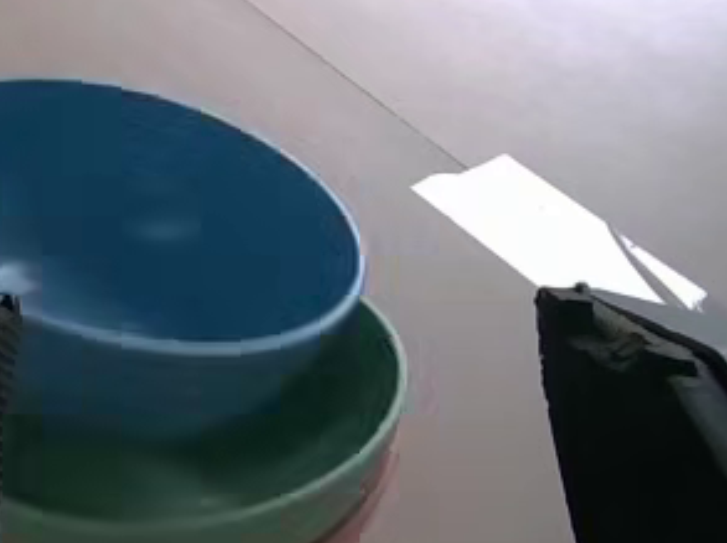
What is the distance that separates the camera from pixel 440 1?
61.3 centimetres

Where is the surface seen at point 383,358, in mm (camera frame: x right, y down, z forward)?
(5, 23, 268)

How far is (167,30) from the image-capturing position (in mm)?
550

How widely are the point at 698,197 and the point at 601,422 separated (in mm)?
422

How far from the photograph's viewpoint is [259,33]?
0.56 metres

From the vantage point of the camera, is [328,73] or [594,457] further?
[328,73]

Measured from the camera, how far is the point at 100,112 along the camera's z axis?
0.953 ft

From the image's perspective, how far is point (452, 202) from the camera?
1.507 feet

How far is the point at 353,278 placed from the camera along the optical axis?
0.26 m

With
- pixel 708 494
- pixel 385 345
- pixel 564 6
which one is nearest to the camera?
pixel 708 494

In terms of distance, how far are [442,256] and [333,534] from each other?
196 mm

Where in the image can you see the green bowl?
(227,487)

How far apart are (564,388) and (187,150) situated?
220 millimetres

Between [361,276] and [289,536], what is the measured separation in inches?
2.60

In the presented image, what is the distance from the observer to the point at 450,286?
1.365 feet

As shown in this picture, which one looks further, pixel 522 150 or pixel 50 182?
pixel 522 150

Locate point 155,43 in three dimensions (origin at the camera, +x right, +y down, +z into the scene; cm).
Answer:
(-11.7, -12.9, 53.8)

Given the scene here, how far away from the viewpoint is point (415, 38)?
0.57m
